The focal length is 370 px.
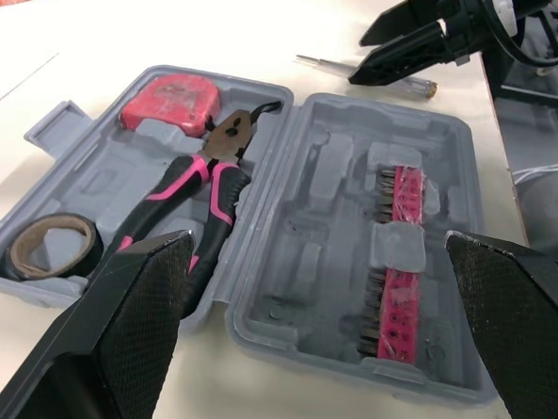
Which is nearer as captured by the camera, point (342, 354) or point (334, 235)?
point (342, 354)

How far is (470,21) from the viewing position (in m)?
0.258

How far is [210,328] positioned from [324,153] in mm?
131

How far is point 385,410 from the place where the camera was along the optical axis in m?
0.155

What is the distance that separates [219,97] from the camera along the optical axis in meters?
0.280

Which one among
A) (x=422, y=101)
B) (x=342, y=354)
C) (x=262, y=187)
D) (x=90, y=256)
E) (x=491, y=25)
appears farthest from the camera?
(x=422, y=101)

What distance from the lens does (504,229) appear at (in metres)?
0.226

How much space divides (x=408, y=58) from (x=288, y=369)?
0.805 feet

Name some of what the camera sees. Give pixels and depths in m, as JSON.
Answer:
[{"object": "pink bit strip", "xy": [399, 314], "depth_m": 0.171}, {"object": "pink tape measure", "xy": [170, 100], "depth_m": 0.265}, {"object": "tape roll", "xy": [50, 246], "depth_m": 0.195}, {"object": "pliers", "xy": [193, 191], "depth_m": 0.225}]

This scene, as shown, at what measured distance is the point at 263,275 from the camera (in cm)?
18.6

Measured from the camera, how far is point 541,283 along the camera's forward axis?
0.066 meters

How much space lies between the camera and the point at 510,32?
0.837 feet

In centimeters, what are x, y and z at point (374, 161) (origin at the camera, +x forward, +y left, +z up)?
(24.1, -6.2, 3.1)

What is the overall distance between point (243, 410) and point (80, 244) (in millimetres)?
118

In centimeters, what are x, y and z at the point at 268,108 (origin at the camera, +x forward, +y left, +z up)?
(27.5, 0.7, 7.4)

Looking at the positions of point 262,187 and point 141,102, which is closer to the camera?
point 262,187

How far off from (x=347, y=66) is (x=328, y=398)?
283mm

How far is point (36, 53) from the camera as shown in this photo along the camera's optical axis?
0.344 meters
